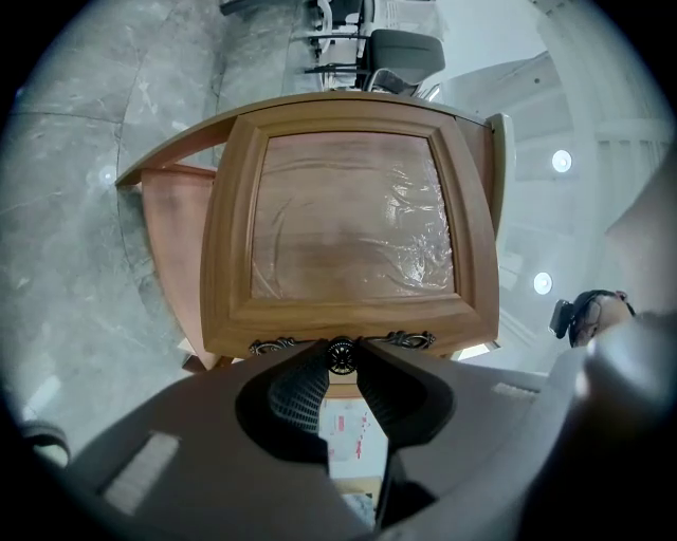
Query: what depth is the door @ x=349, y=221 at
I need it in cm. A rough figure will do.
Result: 13cm
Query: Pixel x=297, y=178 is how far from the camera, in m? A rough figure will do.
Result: 0.14m
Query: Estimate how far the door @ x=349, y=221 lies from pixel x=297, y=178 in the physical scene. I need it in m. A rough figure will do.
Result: 0.07m
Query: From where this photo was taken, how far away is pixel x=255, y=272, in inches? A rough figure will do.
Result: 5in
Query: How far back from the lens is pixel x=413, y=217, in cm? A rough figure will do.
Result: 13cm
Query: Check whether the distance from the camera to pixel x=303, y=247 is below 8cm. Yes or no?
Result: No
